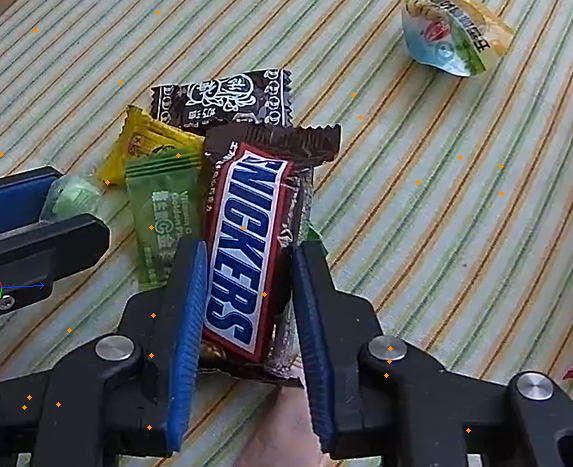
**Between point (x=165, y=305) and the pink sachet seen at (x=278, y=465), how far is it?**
That's roughly 6.3 cm.

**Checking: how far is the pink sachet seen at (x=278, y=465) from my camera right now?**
Depth: 12.4 cm.

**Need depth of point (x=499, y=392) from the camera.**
Its depth is about 7.7 cm.

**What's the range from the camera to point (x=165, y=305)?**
It's roughly 9.3 cm from the lens.

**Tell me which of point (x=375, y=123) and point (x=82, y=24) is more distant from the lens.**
It would be point (x=82, y=24).

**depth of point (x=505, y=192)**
It's roughly 14.8 cm from the lens.

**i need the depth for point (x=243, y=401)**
Roughly 13.3 cm.

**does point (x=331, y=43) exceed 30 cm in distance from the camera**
No

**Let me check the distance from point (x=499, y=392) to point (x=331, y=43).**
I get 13.7 cm.

